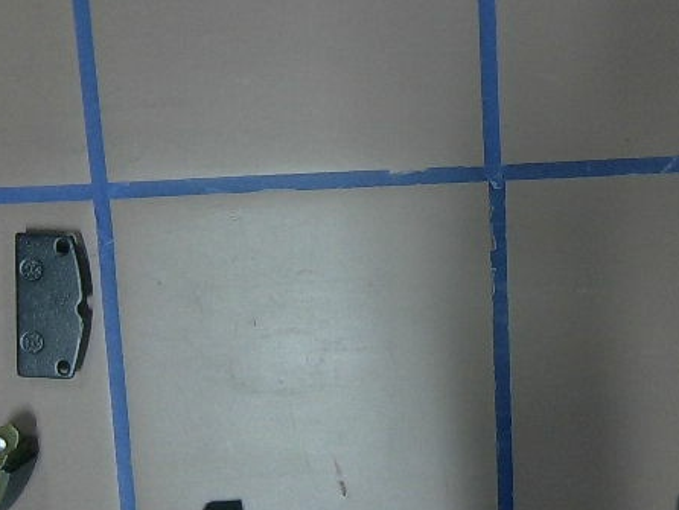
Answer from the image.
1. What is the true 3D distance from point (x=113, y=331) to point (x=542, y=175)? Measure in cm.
~28.2 cm
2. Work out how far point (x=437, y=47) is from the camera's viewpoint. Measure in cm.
~41.4 cm
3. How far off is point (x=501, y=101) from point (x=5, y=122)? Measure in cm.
~30.0 cm
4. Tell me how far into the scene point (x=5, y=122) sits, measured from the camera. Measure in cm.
~44.8 cm
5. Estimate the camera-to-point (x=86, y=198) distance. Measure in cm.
~44.7 cm
